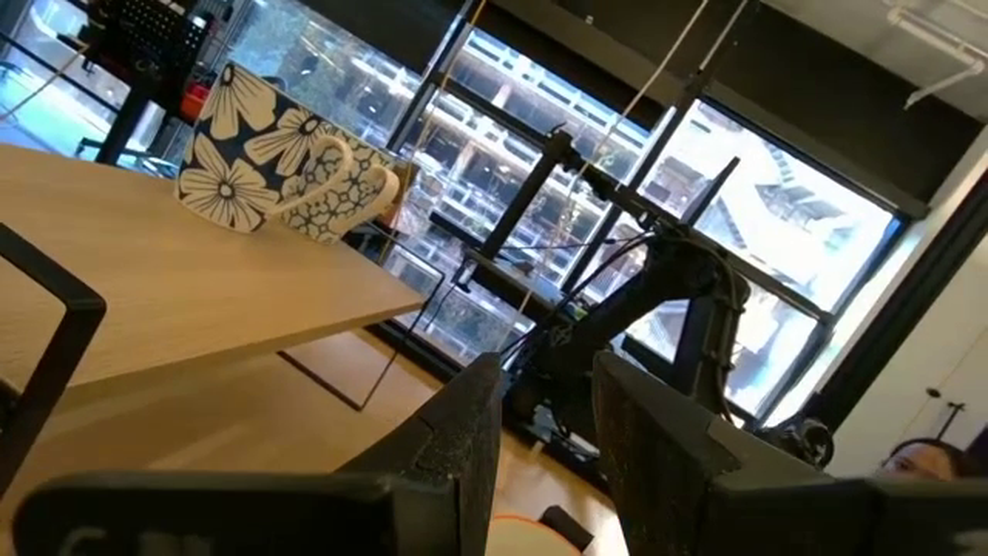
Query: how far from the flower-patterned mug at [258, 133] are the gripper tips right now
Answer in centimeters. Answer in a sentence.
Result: The flower-patterned mug at [258, 133] lies roughly 32.9 cm from the fingertips.
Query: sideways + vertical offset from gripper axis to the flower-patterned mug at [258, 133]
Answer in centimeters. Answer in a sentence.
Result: The alignment correction needed for the flower-patterned mug at [258, 133] in the gripper frame is 18.2 cm left and 3.5 cm up.
